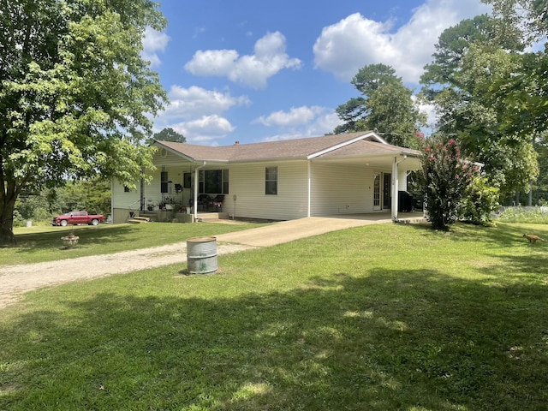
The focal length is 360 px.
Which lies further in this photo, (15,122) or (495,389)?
(15,122)

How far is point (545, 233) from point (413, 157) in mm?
6047

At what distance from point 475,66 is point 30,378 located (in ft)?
82.6

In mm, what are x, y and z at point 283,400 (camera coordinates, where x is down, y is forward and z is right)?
(1483, 2729, 75)

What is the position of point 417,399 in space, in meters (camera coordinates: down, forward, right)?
(1.48, 2.74, 1.10)

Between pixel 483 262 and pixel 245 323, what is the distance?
616cm

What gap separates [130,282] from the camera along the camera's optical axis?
6.19 metres

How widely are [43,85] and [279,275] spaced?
8.11 meters

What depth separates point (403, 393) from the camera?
2824 millimetres

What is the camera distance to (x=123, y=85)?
463 inches

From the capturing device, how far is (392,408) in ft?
8.56

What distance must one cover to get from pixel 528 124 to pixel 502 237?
1009 centimetres

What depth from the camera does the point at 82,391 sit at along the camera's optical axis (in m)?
2.85

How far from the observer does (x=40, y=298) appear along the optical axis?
17.8 feet

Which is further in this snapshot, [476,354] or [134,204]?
[134,204]

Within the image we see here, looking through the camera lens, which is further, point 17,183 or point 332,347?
point 17,183

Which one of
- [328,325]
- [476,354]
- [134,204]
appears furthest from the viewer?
[134,204]

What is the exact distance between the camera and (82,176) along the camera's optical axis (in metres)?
11.6

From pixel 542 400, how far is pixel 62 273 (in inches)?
305

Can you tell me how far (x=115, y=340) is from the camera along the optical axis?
382 cm

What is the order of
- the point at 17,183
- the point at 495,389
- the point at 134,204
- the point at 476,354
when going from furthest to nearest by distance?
the point at 134,204 > the point at 17,183 > the point at 476,354 > the point at 495,389

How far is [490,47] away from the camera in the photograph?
22188 mm

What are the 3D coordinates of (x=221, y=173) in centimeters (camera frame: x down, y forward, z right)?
(-171, 1914, -281)
